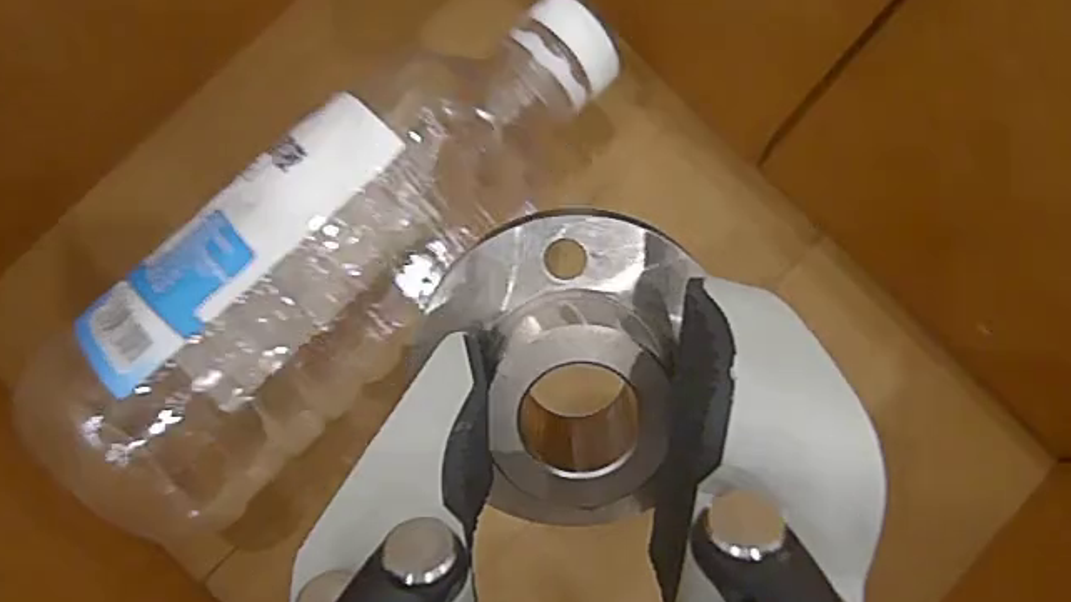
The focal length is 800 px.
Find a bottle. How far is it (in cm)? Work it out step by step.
Location: (214, 362)
Edge pixels: (76, 493), (581, 5)
Size in pixels = √((581 - 76)² + (493 - 5)²) = 702 px
Actual size ≈ 18.8 cm
Distance from the camera = focal length × actual size / size in pixels = 800 × 18.8 / 702 = 21.4 cm
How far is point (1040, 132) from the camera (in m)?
0.16
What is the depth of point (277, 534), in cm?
24.8
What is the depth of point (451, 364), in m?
0.11
